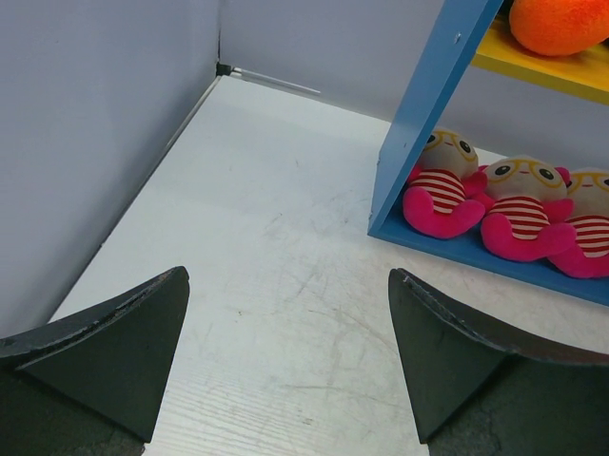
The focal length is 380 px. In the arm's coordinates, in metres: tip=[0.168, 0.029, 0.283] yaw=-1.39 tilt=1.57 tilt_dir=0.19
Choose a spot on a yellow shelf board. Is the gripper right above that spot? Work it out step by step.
Yellow shelf board: pixel (580, 75)
Spot straight below the gripper: (246, 425)
Offset right in the picture ≈ 0.255 m
Offset up in the picture ≈ 0.244 m
Picture right, in the arm's axes = (cos(yaw), sin(yaw)) = (cos(-1.39), sin(-1.39)) = (0.180, -0.984)
Picture up, in the arm's axes = (-sin(yaw), cos(yaw)) = (0.984, 0.180)
Move = offset right * picture right + offset up * picture up = 0.255 * (0.180, -0.984) + 0.244 * (0.984, 0.180) = (0.286, -0.207) m
Goal = tip + move = (0.168, 0.029) + (0.286, -0.207) = (0.454, -0.178) m
Distance to move = sqrt(0.286^2 + (-0.207)^2) = 0.353 m
Lined up (within 0.02 m)? 0.353 >= 0.02, so no
